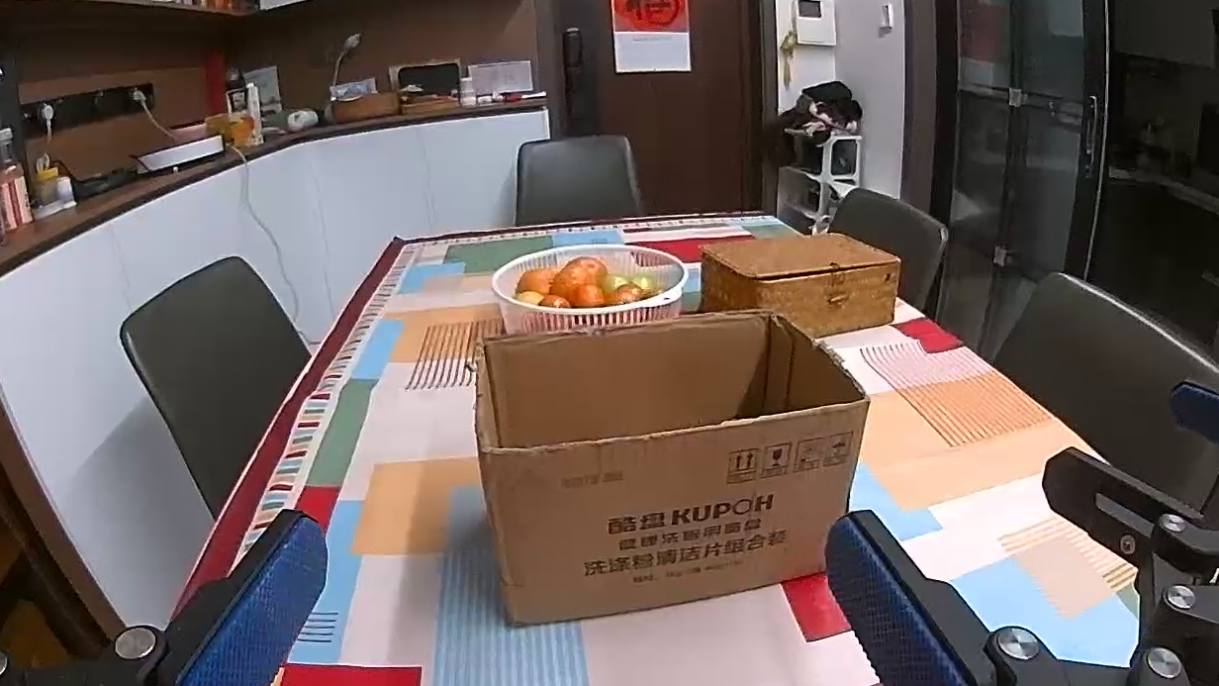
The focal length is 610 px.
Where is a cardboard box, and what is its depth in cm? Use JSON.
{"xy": [669, 459], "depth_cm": 32.5}
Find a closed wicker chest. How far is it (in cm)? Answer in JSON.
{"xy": [801, 283], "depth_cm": 71.2}
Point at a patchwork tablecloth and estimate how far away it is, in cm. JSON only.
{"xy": [524, 668], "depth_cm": 34.8}
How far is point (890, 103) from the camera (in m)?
1.906
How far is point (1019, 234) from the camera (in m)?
1.479
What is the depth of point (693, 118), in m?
2.518
